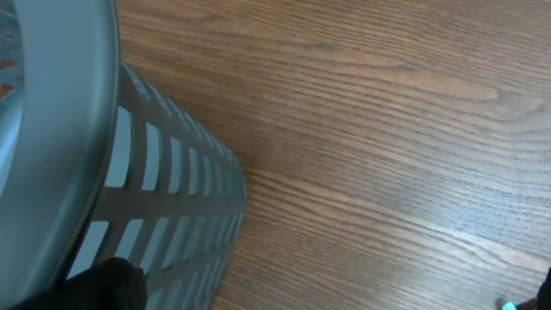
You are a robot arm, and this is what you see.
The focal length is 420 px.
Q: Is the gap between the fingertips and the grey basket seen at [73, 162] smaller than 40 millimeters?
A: No
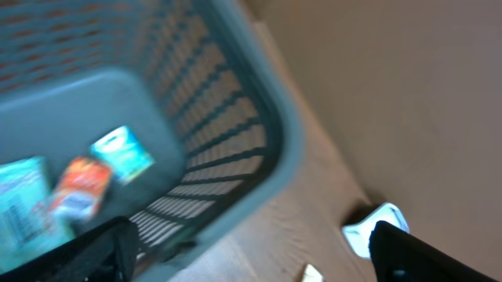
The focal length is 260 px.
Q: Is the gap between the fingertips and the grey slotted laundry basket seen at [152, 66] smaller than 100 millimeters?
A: No
